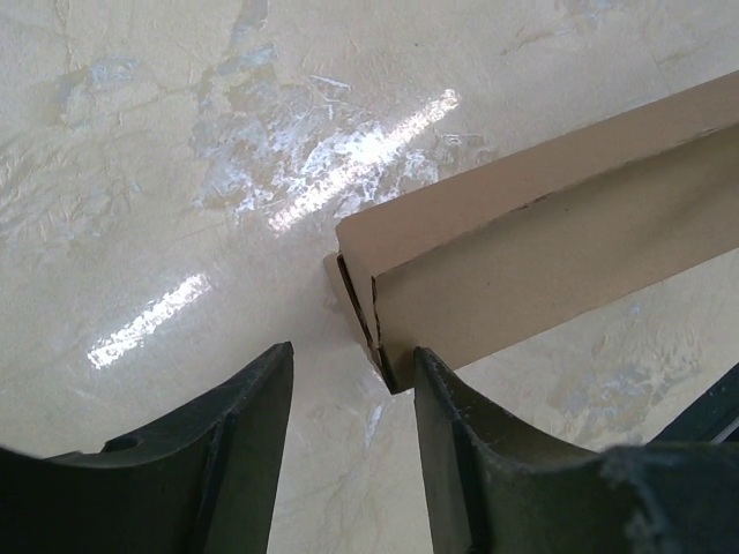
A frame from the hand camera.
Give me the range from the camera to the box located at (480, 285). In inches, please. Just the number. 5.7
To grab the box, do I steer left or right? right
